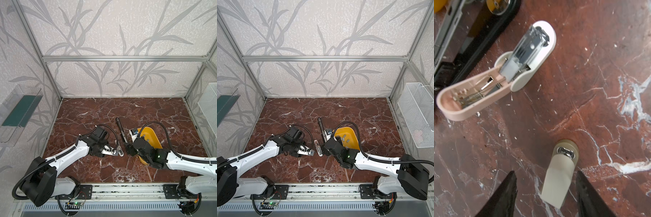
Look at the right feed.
Right or left: which way to slide the gripper toward the shut beige stapler at pixel x=558, y=174?
=> Right
I want to know how far the shut beige stapler at pixel x=558, y=174 is from the camera. Roughly is fine.
=> ~10cm
